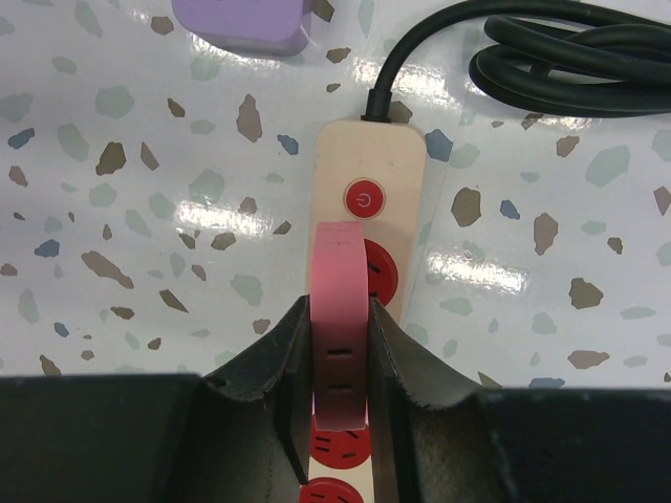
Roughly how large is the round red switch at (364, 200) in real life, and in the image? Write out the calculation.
True span ≈ 1.6 cm
Edge pixels: (364, 179), (364, 218)
Span in pixels = 218 − 179 = 39 px
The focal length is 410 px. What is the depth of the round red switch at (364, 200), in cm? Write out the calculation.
Depth = focal length × true span ÷ span in pixels = 410 × 1.6 ÷ 39 = 16.8 cm
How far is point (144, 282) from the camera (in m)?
0.225
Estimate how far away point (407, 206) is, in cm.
17.2
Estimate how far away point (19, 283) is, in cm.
23.0
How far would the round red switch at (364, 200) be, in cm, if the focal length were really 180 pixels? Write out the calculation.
Depth = focal length × true span ÷ span in pixels = 180 × 1.6 ÷ 39 = 7.4 cm
